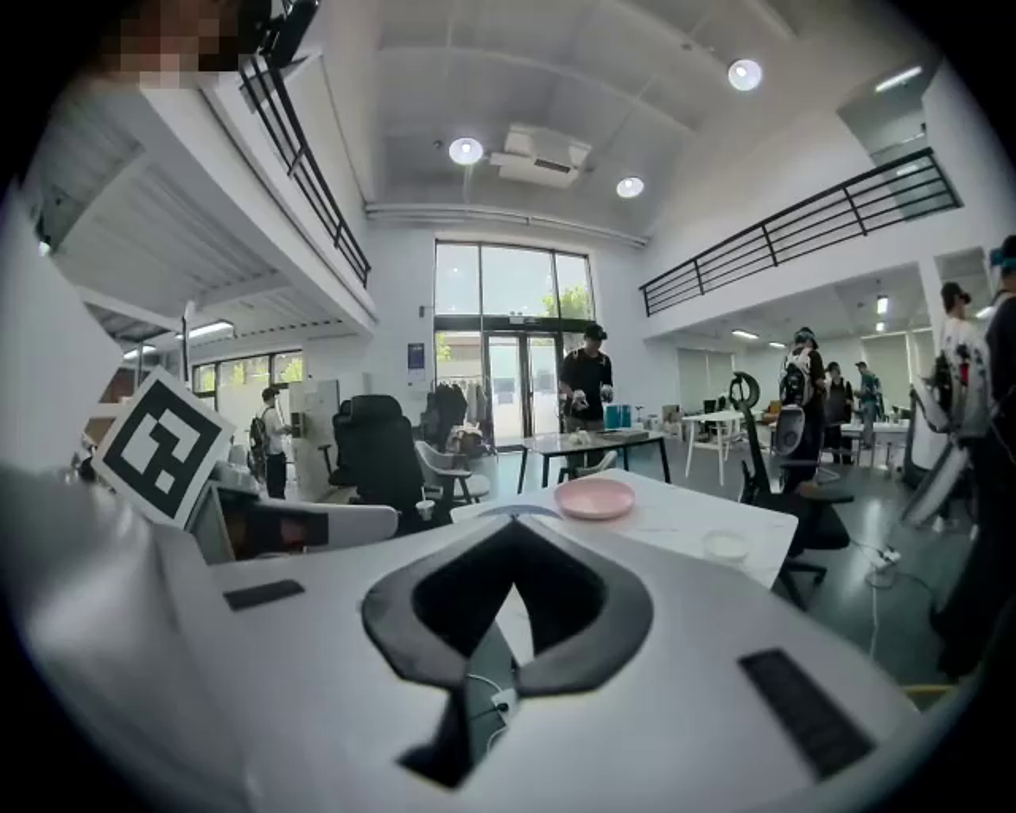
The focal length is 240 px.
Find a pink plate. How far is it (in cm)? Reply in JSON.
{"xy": [597, 499], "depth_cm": 70.1}
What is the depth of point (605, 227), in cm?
448.7
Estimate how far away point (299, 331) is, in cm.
331.1
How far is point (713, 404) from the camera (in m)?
5.13
